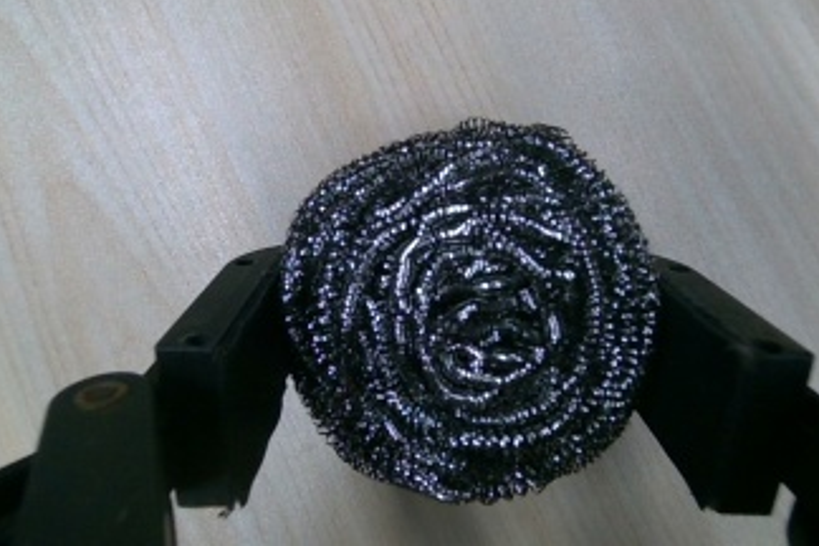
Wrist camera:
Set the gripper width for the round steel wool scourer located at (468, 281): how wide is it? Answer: 4.8 cm
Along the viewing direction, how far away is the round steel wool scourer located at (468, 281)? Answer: 6.7 cm
